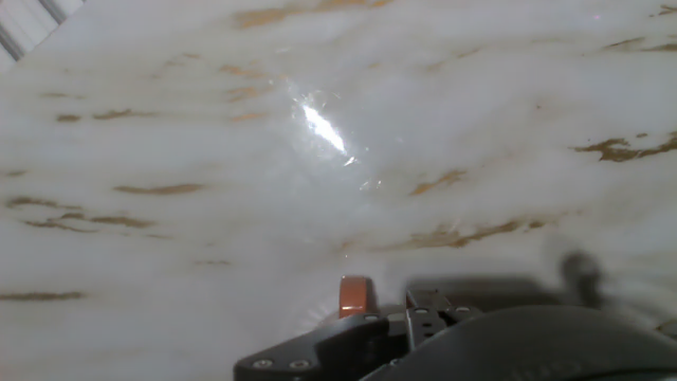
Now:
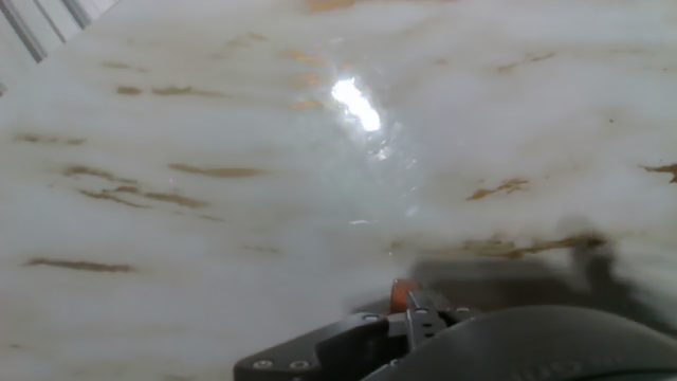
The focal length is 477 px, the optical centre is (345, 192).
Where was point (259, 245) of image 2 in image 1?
[210, 259]
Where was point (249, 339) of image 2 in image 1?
[207, 355]
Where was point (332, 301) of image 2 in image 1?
[288, 308]
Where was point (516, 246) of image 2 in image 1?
[460, 234]
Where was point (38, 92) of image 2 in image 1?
out of view
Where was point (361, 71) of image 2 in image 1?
[297, 80]
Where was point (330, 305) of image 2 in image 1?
[286, 312]
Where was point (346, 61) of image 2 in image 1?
[281, 72]
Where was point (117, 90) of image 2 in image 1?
[57, 118]
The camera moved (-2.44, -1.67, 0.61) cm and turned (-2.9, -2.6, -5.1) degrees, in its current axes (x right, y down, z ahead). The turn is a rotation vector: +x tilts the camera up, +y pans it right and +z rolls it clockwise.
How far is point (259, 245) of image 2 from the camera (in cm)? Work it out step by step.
Same point in image 1: (210, 259)
Lens distortion: small
Corrected for the turn = (210, 259) rotated by (2.9, 2.6, 5.1) degrees = (229, 223)
Shift in x = 229 - 259 = -30 px
Pixels from centre = 229 - 345 = -116 px
Depth = (focal length · move right - pixels from centre · move ahead) / shift = (477 · (-2.44) - (-116) · 0.61) / (-30) = (-1163.88 - (-70.76)) / (-30) = -1093.12 / (-30) = 36.4 cm
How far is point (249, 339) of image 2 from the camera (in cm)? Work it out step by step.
Same point in image 1: (207, 355)
Lens distortion: small
Corrected for the turn = (207, 355) rotated by (2.9, 2.6, 5.1) degrees = (220, 315)
Shift in x = 220 - 249 = -29 px
Pixels from centre = 220 - 345 = -125 px
Depth = (focal length · move right - pixels from centre · move ahead) / shift = (477 · (-2.44) - (-125) · 0.61) / (-29) = (-1163.88 - (-76.25)) / (-29) = -1087.63 / (-29) = 37.5 cm
